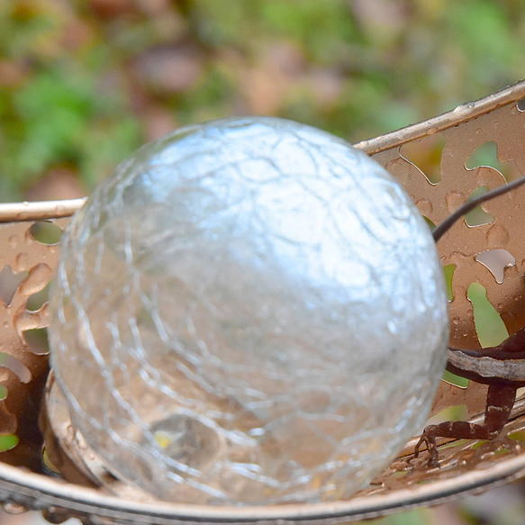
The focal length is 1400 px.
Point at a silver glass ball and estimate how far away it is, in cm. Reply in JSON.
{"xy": [248, 315], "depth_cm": 23.8}
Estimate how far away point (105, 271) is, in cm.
24.3
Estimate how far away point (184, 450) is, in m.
0.247
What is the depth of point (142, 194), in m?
0.248
